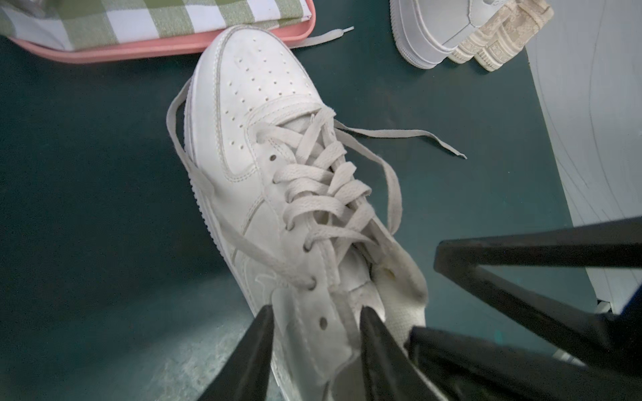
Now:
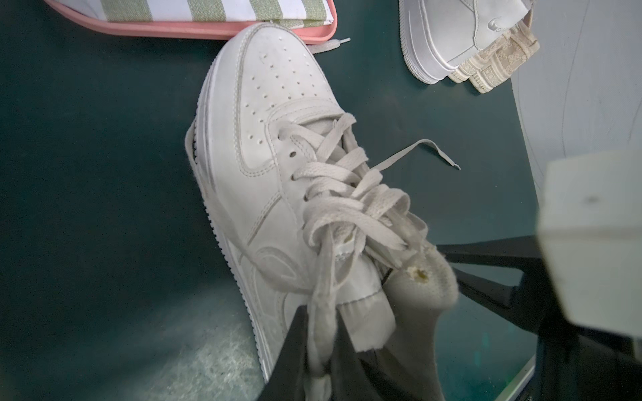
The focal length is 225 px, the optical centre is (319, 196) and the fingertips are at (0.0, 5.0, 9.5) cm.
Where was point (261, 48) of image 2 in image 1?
[236, 52]
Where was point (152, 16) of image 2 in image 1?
[117, 39]
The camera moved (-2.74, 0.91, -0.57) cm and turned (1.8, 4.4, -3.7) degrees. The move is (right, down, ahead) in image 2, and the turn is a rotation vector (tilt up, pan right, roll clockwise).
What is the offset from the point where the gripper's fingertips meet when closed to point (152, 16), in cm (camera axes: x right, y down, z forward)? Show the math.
Match in image 1: (117, 39)
Lens distortion: small
Corrected for the turn = (117, 39) rotated by (-1.8, -4.4, 3.7) degrees = (100, 24)
Parallax in x = 100 - 152 = -52 px
Pixels from centre = 100 - 319 = -219 px
Depth = (focal length · move right - pixels from centre · move ahead) / parallax = (225 · (-2.74) - (-219) · (-0.57)) / (-52) = (-616.5 - 124.83) / (-52) = -741.33 / (-52) = 14.3 cm
Right of the camera ≈ -10.7 cm
Down from the camera ≈ -10.8 cm
Offset = (right, down, depth) - fingertips = (-10.7, -10.8, 14.3) - (0.0, 5.0, 9.5) = (-10.7, -15.8, 4.8) cm
Between the fingers? no
